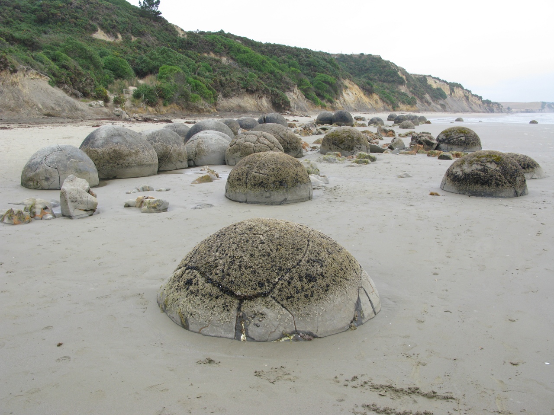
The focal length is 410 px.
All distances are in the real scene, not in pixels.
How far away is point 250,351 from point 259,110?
3227cm

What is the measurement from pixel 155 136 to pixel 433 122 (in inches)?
1244

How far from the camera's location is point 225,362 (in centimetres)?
254

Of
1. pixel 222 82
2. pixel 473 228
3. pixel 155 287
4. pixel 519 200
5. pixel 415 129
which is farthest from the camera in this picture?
pixel 222 82

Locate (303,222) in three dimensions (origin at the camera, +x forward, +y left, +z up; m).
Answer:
(5.70, -0.37, -0.21)

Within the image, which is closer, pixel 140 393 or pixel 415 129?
pixel 140 393

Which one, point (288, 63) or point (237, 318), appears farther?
point (288, 63)

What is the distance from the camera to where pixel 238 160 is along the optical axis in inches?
407

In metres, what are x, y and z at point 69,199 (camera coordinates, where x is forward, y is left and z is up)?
(5.75, 2.91, 0.11)

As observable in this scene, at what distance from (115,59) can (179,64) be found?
6.14 metres

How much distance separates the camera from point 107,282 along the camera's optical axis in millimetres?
3705

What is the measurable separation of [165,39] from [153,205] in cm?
3732

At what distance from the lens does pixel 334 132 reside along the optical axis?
13.2 metres

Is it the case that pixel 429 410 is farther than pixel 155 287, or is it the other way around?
pixel 155 287

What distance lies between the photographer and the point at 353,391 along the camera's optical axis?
232 centimetres

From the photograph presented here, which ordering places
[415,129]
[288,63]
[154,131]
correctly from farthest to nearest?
[288,63]
[415,129]
[154,131]

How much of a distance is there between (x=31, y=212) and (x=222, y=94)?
88.3 ft

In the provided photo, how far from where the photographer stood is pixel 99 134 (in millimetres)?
8695

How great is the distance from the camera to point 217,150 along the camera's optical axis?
10.8 m

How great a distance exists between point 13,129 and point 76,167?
29.4ft

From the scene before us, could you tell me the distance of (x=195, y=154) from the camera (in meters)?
10.7

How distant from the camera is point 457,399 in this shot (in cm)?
227

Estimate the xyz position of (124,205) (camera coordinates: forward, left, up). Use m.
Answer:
(6.52, 2.44, 0.04)
